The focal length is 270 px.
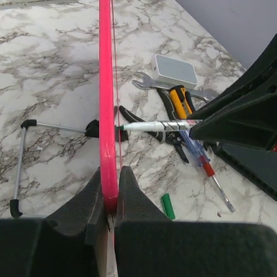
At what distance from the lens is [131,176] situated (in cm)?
12.6

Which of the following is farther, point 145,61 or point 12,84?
point 145,61

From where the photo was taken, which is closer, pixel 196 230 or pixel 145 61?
pixel 196 230

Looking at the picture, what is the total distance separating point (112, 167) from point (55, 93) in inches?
15.97

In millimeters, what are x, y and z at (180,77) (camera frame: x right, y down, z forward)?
(92, -134, 606)

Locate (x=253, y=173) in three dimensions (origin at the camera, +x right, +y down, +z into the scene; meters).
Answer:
(0.224, 0.068, 0.538)

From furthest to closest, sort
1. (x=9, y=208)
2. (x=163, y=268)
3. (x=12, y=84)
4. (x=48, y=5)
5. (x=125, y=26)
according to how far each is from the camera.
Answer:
(x=125, y=26), (x=48, y=5), (x=12, y=84), (x=9, y=208), (x=163, y=268)

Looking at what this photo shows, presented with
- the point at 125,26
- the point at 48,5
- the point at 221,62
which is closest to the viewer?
the point at 48,5

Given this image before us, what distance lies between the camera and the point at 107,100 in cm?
11.1

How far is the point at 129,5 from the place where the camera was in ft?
2.392

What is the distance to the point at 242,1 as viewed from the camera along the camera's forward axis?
77.0cm

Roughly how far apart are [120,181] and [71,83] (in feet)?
1.360

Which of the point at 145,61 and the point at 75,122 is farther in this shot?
the point at 145,61

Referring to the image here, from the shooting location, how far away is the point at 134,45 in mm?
641

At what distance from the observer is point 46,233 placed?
0.134 ft

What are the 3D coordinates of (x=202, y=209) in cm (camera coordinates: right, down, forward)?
(10.9, 12.2, 46.7)

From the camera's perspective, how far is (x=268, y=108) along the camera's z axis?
0.256 metres

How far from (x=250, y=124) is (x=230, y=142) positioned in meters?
0.026

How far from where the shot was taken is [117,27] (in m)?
0.652

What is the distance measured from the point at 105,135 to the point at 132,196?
0.025 m

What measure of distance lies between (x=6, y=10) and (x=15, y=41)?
0.299 feet

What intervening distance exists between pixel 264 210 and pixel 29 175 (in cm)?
43.3

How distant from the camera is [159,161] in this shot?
1.597 ft
